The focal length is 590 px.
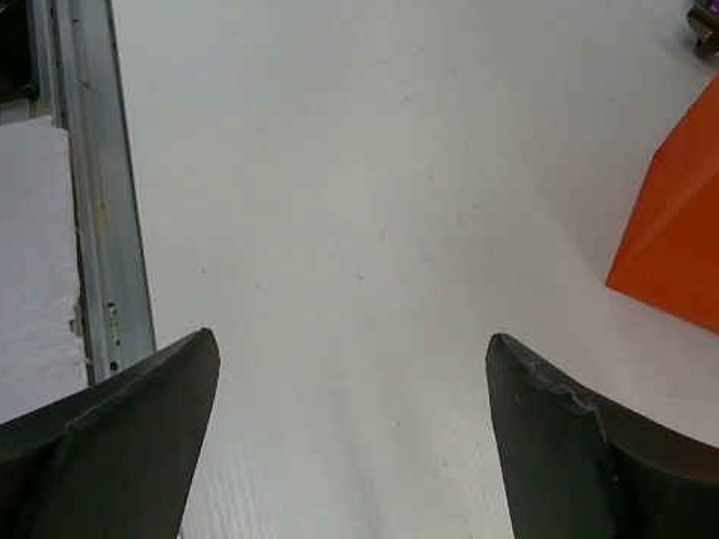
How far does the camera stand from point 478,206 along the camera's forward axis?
0.403 meters

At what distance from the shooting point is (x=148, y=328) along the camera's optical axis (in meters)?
0.378

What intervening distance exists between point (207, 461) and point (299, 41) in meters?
0.314

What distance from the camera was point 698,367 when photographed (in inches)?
14.03

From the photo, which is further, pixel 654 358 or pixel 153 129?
pixel 153 129

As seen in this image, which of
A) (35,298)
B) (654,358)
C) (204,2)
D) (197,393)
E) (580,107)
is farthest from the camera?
(204,2)

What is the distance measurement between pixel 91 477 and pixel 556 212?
366 millimetres

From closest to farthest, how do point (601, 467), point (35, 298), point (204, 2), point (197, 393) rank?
point (601, 467)
point (197, 393)
point (35, 298)
point (204, 2)

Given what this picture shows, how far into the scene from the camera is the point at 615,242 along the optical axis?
391 millimetres

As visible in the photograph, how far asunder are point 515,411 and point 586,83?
0.387m

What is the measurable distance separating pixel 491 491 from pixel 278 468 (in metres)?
0.124

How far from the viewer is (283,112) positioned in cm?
43.7

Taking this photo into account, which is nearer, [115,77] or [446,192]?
[446,192]

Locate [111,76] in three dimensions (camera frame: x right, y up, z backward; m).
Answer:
(-0.189, 0.147, -0.457)

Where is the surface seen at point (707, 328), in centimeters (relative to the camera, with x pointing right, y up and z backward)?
(21.8, -3.7, -36.2)

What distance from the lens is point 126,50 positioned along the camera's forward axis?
46.3 cm

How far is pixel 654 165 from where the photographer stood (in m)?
0.391

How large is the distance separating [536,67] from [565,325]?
0.204 m

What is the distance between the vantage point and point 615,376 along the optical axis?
1.168 ft

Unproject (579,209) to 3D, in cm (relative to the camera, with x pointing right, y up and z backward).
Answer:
(15.0, 4.1, -40.0)

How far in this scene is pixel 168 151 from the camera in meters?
0.427

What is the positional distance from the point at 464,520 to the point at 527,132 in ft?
0.875

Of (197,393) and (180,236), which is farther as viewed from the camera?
(180,236)
